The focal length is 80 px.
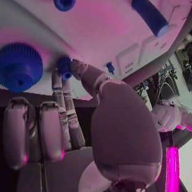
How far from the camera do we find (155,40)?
0.147 metres

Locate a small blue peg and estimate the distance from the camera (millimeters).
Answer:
[65,66], 104 millimeters

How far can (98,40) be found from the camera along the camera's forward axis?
0.105 metres

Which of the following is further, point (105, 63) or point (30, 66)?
point (105, 63)

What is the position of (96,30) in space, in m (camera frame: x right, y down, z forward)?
(0.001, -0.062, 0.088)

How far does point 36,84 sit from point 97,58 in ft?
0.362

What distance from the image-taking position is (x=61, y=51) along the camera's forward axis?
94 mm

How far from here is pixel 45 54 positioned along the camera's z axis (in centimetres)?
8.5

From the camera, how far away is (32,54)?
6.6 centimetres

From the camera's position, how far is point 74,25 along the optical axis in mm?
70

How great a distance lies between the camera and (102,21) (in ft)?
0.262

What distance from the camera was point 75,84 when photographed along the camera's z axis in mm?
187

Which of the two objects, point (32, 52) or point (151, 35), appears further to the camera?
point (151, 35)

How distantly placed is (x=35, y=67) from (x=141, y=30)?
6.56 inches

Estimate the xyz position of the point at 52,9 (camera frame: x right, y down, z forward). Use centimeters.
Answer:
(-3.0, -5.2, 4.4)

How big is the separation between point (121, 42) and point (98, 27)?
0.062m

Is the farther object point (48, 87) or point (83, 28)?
point (48, 87)

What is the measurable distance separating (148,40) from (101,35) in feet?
0.392
